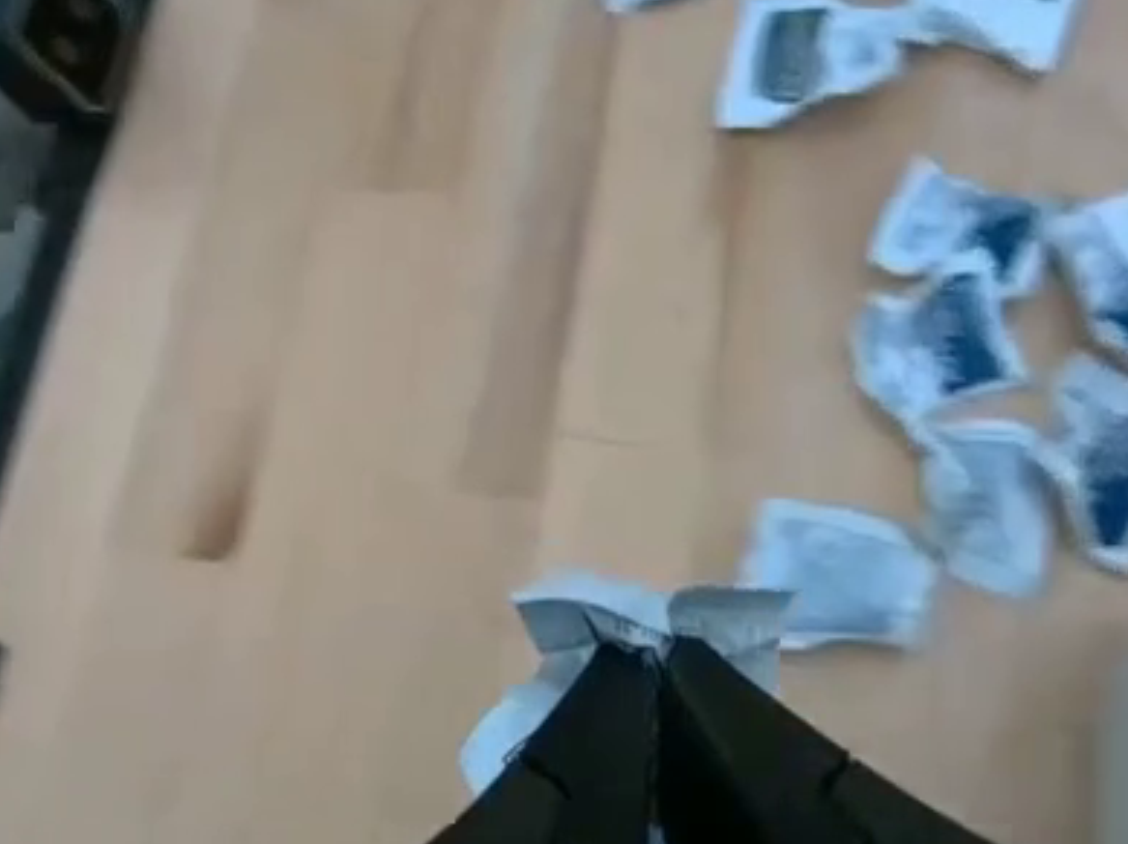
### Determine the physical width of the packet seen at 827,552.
Probably around 49 millimeters.

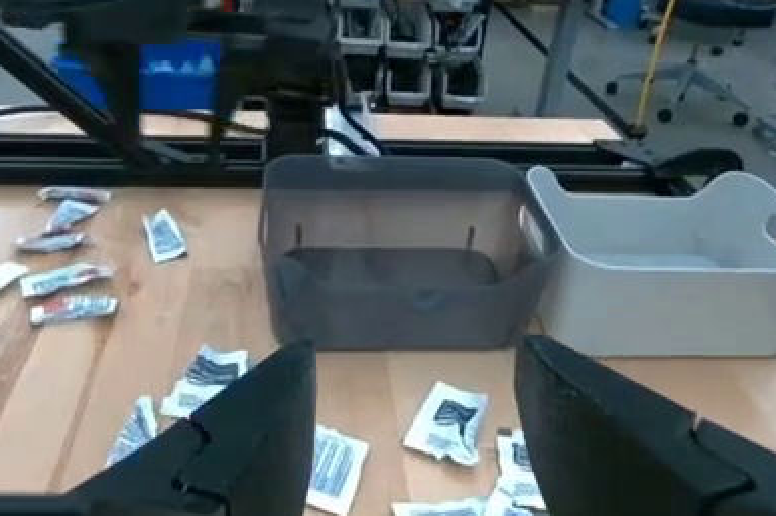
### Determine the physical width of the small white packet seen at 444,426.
Probably around 37 millimeters.

